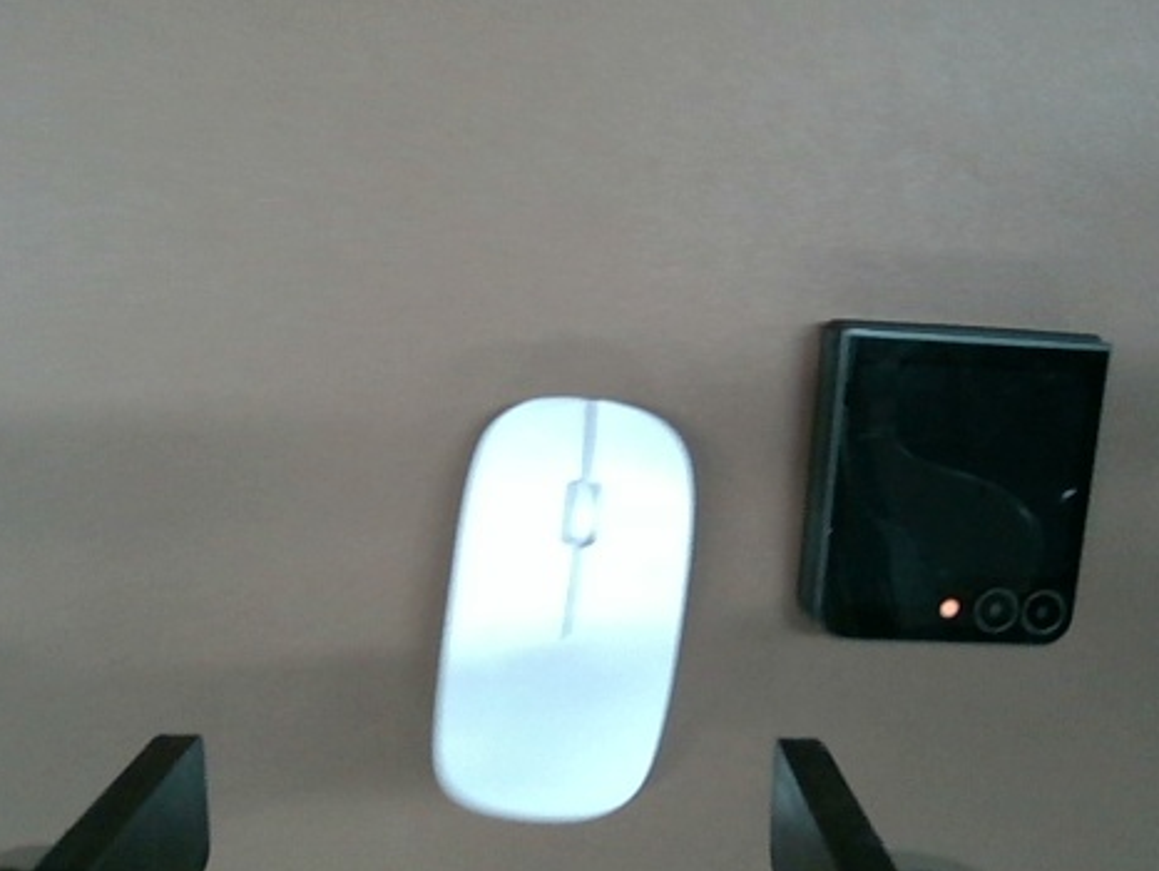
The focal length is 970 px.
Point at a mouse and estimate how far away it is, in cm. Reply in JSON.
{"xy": [565, 603], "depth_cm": 23.4}
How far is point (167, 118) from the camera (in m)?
0.236
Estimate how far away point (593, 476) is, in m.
0.234
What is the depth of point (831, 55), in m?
0.246
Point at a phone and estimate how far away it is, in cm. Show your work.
Position in the image: (958, 476)
Endpoints: (938, 640), (965, 330)
Size in the image = sqrt((965 - 938)**2 + (640 - 330)**2) = 311 px
Physical size ~ 8.1 cm
Depth = focal length * physical size / size in the image = 970 * 8.1 / 311 = 25.3 cm
